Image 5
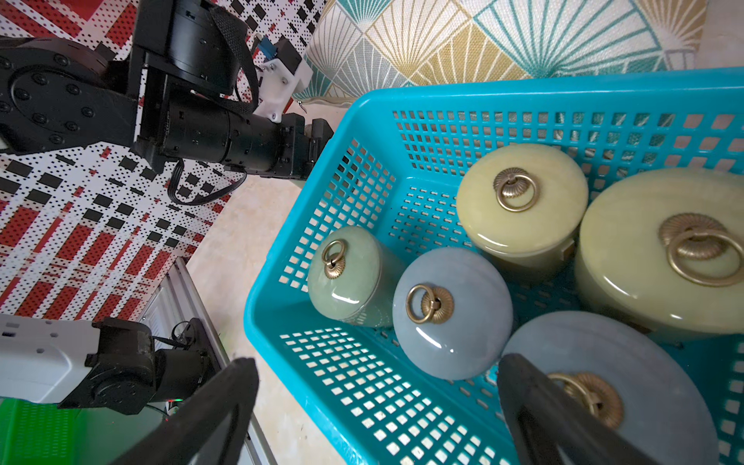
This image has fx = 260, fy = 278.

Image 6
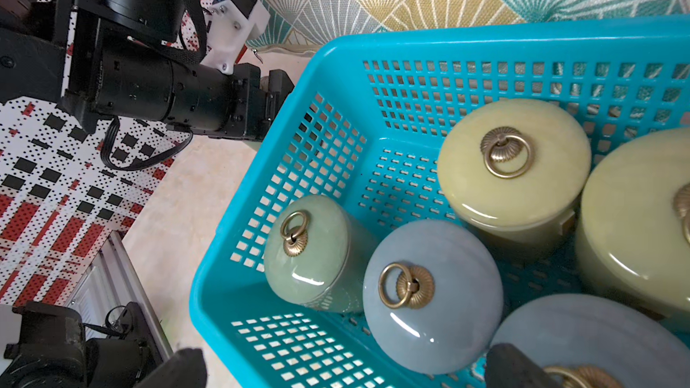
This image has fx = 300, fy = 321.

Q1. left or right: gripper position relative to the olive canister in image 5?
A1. left

